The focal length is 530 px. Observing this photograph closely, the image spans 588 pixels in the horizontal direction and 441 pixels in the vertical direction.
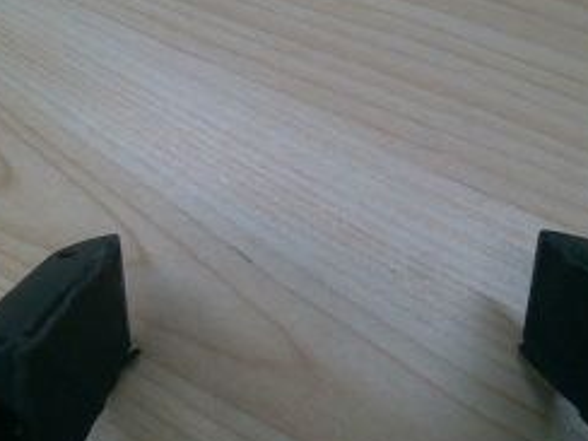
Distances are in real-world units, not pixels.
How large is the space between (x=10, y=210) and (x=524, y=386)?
113mm

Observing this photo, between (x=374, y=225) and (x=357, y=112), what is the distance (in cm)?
3.2

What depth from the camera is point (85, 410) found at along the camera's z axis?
0.071 meters

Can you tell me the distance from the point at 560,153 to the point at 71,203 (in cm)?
11.5

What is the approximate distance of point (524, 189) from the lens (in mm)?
120

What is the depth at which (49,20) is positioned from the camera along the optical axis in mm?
146

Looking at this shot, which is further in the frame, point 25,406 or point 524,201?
point 524,201

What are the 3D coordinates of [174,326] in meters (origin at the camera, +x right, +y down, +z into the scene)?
(-0.024, 0.021, 0.103)

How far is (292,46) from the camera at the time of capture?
0.142 metres

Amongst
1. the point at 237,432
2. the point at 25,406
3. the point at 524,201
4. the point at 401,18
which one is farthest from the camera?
the point at 401,18

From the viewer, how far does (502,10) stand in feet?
0.494

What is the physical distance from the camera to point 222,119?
0.424 feet

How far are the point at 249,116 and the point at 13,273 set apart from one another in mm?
64

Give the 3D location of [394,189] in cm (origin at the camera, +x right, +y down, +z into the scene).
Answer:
(2.3, -0.7, 12.0)

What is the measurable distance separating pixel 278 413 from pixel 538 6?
0.134 metres

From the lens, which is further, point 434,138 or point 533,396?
point 434,138

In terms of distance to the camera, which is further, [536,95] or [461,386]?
[536,95]

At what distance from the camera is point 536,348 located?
0.098 m

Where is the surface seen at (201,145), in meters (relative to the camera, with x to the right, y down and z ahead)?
(-0.022, -0.018, 0.125)

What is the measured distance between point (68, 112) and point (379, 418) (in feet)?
0.334

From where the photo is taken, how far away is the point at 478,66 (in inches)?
5.50

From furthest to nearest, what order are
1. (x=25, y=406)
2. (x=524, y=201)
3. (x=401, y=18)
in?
(x=401, y=18) > (x=524, y=201) > (x=25, y=406)

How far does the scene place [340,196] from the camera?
0.389 ft
